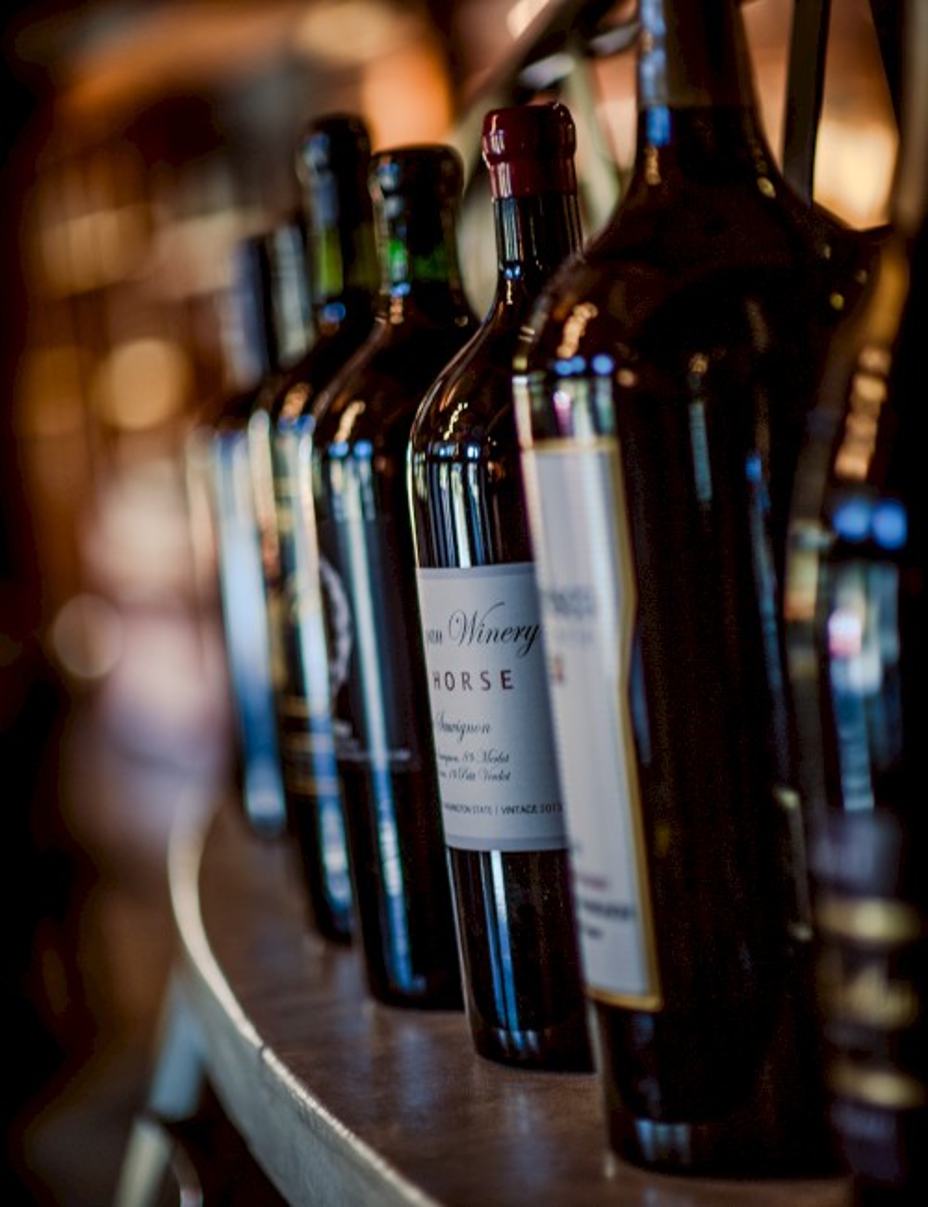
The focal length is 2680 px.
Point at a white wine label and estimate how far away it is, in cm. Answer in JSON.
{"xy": [596, 706], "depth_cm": 71.3}
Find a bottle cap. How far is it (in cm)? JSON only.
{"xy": [529, 149], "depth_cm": 79.2}
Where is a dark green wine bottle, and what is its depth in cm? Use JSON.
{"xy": [386, 584], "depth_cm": 90.5}
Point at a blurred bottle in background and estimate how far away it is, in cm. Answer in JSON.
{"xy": [294, 504], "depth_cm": 110.7}
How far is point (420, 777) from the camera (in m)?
0.904
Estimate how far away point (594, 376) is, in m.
0.703
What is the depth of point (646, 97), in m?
0.734
